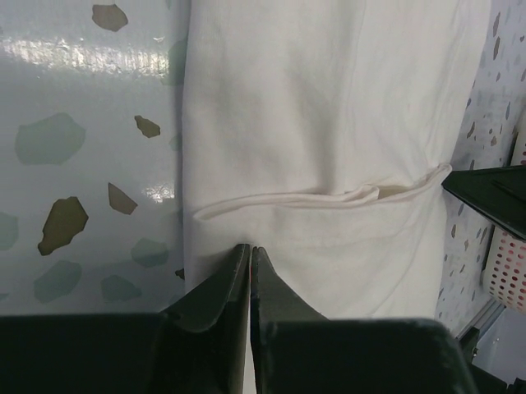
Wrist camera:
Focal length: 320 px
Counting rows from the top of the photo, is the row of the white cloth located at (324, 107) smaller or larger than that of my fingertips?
The row number is smaller for the white cloth located at (324, 107).
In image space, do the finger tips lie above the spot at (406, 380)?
Yes.
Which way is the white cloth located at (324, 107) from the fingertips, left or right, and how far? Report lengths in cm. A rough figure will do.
Should be 4 cm right.
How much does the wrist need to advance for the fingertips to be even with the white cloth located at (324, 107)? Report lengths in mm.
57 mm in the pointing direction.
